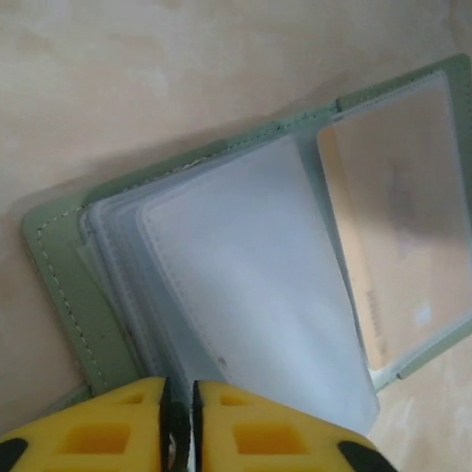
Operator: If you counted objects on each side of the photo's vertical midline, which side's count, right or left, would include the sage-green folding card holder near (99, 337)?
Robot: Left.
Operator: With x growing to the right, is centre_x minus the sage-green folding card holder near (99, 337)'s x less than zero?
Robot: No.
